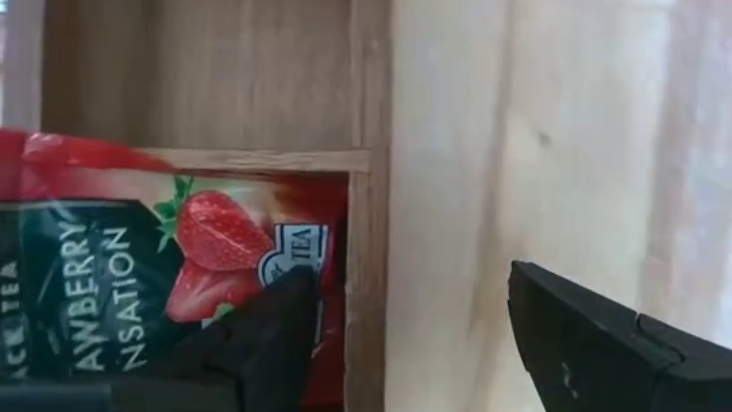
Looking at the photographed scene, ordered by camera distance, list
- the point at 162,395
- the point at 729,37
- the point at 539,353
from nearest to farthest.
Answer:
the point at 162,395
the point at 539,353
the point at 729,37

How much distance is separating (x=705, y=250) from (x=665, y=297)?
16 millimetres

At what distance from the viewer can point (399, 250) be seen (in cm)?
12.0

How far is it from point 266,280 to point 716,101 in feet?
0.40

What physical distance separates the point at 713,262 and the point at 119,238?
5.71 inches

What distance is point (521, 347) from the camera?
9.7 cm

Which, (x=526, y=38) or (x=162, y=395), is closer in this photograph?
(x=162, y=395)

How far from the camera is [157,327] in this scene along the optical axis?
0.286 ft

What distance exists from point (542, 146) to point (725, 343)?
7.4 centimetres

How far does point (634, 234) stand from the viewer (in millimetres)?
116

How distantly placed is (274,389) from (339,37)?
0.09m

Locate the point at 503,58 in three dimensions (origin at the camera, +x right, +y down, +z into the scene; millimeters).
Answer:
(36, -39, 114)

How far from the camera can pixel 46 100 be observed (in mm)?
103

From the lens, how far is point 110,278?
0.09 metres

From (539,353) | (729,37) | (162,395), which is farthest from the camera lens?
(729,37)

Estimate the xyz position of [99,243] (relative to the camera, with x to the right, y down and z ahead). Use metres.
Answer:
(-0.052, 0.007, 0.084)

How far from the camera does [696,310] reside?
0.384 feet

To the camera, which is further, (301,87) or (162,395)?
(301,87)

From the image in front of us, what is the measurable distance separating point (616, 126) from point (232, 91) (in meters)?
0.10

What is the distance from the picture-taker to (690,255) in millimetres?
116

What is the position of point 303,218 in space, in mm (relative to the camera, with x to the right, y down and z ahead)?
(-14, 3, 95)

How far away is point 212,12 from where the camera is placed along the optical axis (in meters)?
0.12

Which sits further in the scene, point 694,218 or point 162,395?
point 694,218
